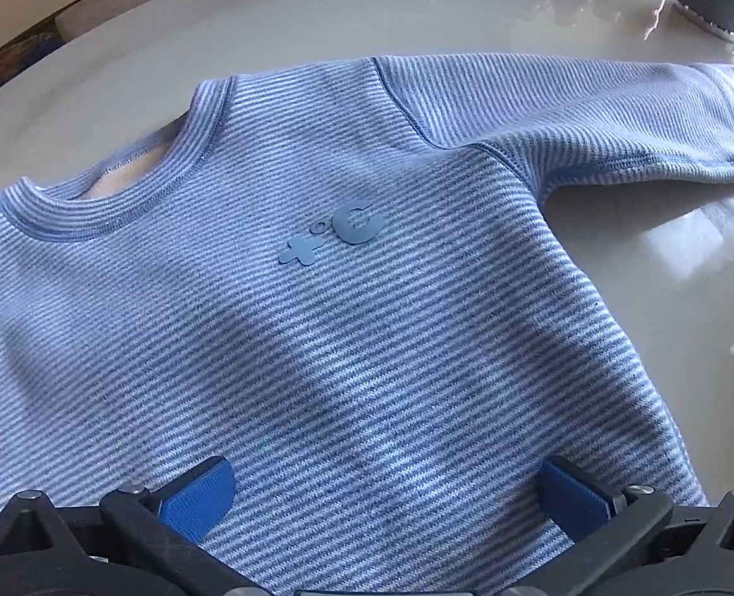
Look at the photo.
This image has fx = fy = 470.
proximity winner the point at (x=170, y=76) vs the point at (x=503, y=442): The point at (x=503, y=442).
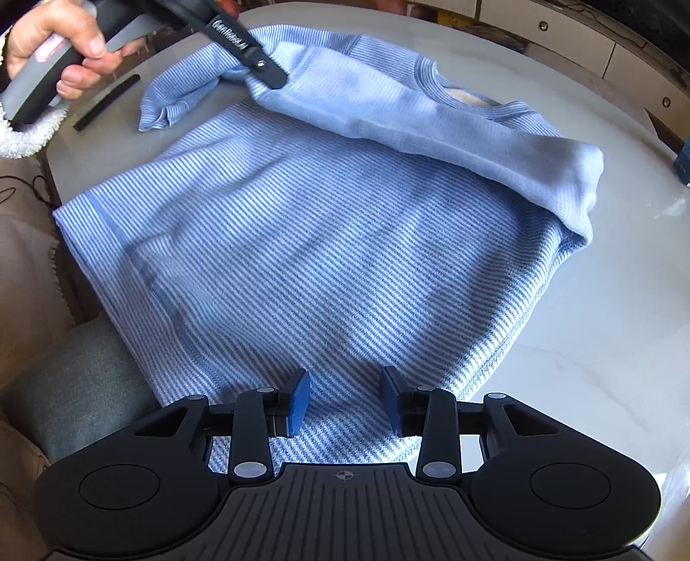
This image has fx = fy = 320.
proximity winner the point at (x=259, y=507) vs the point at (x=161, y=146): The point at (x=259, y=507).
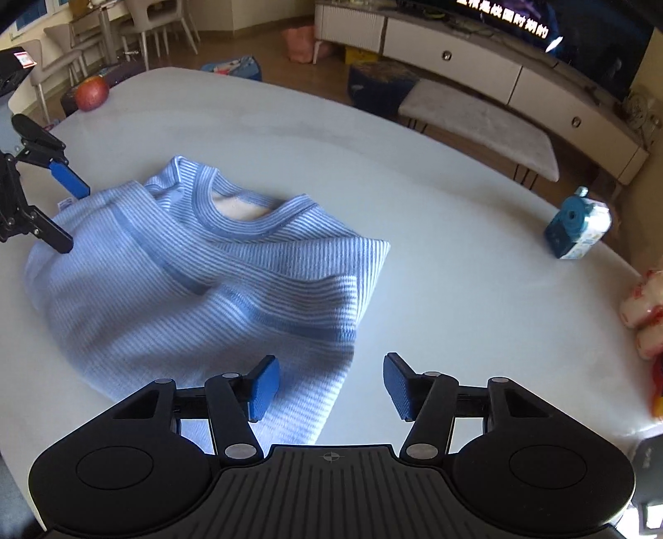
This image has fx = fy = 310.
proximity winner the point at (x=306, y=198) vs the point at (x=521, y=361): The point at (x=521, y=361).
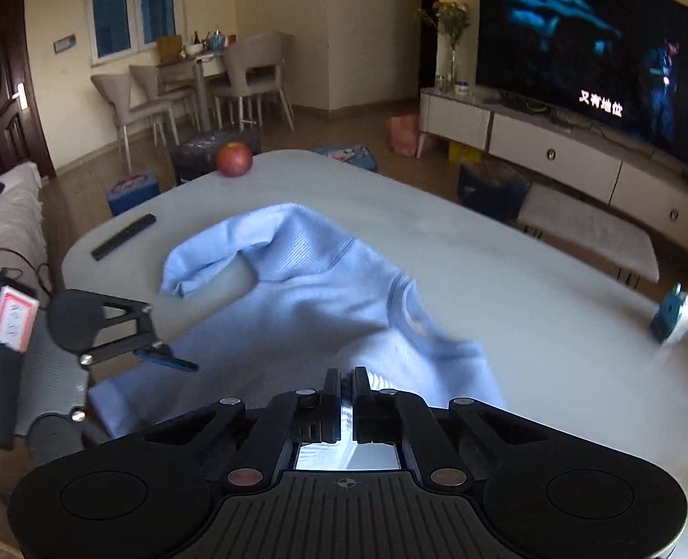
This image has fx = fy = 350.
proximity winner the point at (x=424, y=388) vs the point at (x=204, y=22): The point at (x=424, y=388).
